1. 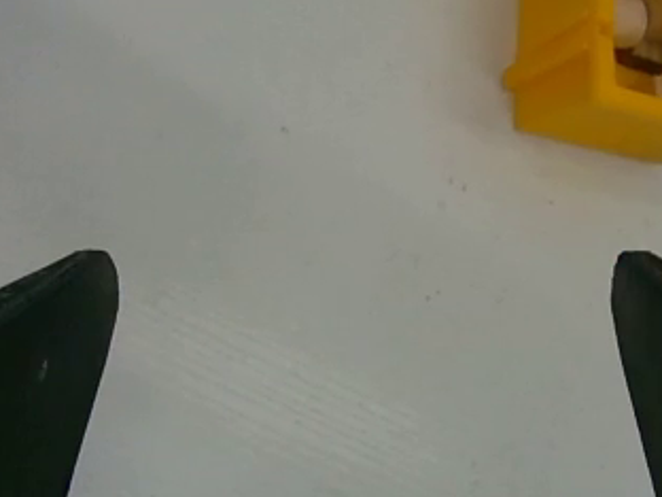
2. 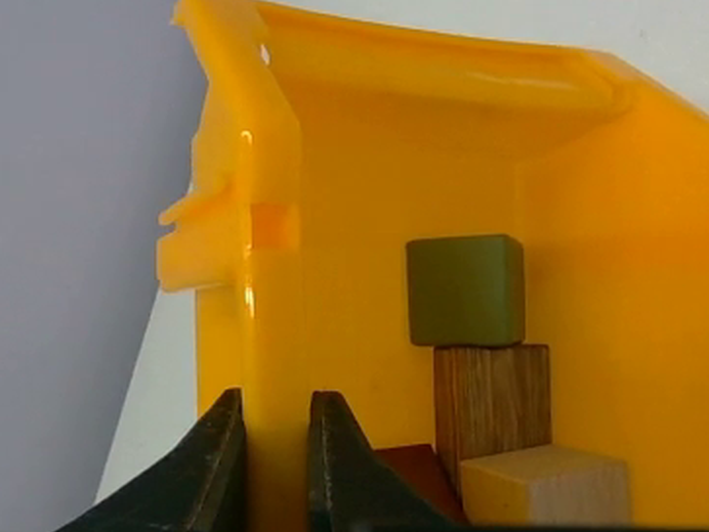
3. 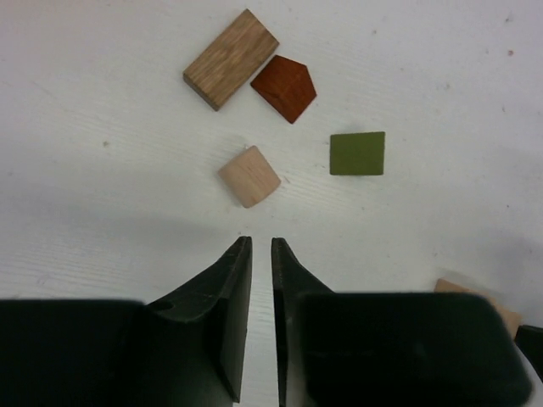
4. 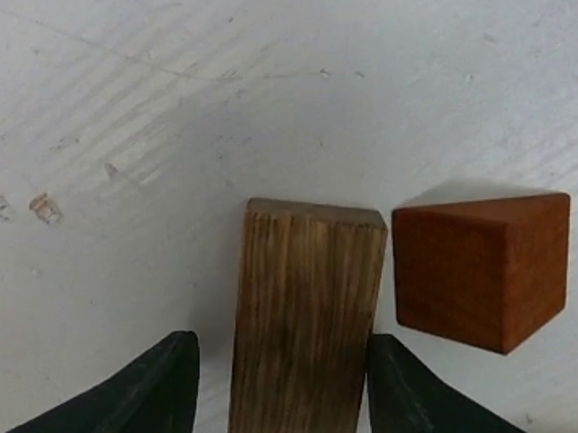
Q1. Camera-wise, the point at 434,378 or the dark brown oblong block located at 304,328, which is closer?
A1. the point at 434,378

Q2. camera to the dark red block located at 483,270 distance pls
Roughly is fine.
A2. Looks like 13 cm.

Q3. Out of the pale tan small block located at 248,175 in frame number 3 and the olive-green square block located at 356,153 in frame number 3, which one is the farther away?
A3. That's the olive-green square block.

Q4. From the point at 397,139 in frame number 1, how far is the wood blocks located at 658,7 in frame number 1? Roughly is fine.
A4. Close to 16 cm.

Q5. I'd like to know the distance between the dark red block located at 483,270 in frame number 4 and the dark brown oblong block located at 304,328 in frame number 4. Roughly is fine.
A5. That's roughly 4 cm.

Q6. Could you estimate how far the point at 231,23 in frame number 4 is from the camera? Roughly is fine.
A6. 13 cm from the camera.

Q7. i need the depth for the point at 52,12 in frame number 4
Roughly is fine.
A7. I'd say 13 cm.

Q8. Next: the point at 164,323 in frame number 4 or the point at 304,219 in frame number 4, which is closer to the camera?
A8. The point at 304,219 in frame number 4, I think.

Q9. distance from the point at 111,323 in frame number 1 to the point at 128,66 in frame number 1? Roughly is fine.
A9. Just about 21 cm.

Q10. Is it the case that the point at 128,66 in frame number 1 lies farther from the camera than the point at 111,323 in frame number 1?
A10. yes

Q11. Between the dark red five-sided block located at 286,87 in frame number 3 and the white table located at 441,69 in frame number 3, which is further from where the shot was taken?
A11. It's the white table.

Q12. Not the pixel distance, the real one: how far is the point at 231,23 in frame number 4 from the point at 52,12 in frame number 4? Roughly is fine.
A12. About 4 cm apart.

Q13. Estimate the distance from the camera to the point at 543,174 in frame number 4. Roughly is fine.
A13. Roughly 14 cm.

